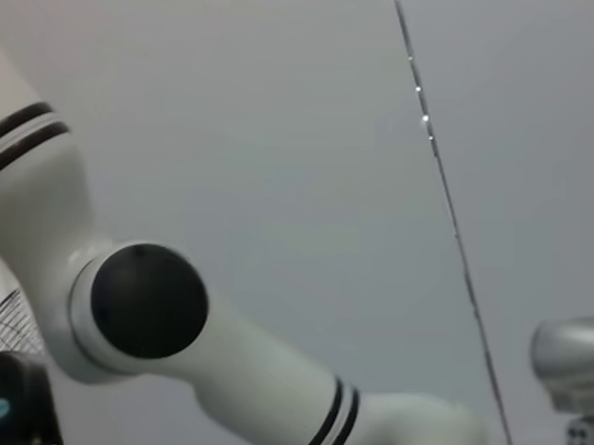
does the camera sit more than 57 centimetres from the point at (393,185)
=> Yes.
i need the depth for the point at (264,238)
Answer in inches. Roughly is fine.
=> 34 inches.
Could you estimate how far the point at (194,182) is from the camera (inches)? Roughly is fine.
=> 34 inches.
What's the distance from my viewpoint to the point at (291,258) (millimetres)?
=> 866 millimetres.
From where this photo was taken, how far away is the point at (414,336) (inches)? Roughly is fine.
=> 34 inches.
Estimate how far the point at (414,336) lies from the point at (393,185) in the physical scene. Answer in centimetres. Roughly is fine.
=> 14 centimetres.
